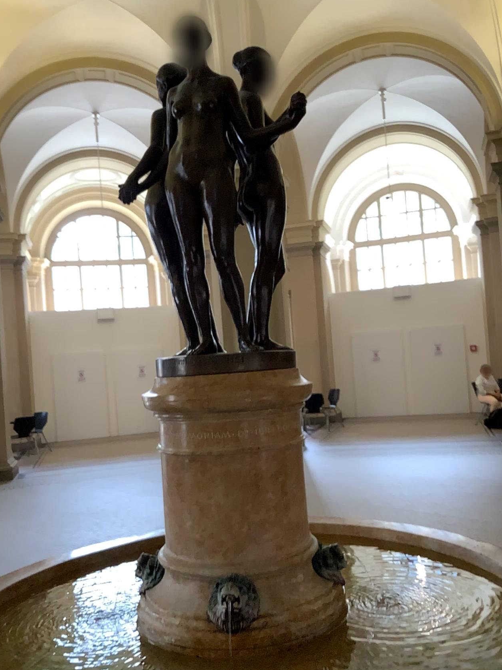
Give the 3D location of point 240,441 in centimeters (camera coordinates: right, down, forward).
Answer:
(-3, 30, 180)

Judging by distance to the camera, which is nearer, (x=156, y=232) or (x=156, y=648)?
(x=156, y=648)

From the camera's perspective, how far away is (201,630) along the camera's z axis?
1715 mm

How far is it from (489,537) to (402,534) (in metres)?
1.34

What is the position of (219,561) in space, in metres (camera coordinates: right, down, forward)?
(-0.09, 0.63, 1.78)

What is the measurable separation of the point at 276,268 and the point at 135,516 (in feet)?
10.8

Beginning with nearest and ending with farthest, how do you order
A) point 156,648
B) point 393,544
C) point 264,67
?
1. point 156,648
2. point 264,67
3. point 393,544

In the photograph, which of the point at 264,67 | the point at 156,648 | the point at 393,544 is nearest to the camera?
the point at 156,648

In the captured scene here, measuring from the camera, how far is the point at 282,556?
1826 mm

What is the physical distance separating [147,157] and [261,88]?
1.46 ft

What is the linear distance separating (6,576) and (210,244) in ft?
4.74

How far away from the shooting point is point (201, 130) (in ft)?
6.07

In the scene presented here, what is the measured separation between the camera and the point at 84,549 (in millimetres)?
2628

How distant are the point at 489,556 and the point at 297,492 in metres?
0.80

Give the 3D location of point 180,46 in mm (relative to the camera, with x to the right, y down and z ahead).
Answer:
(-208, -852, 1913)

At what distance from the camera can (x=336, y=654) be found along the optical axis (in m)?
1.82

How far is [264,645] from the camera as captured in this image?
1.70m

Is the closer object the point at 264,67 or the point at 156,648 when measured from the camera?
the point at 156,648

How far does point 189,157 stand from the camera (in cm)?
185

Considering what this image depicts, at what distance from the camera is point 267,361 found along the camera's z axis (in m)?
1.86

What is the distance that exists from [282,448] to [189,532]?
357 mm

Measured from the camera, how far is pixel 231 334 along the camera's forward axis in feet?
6.30
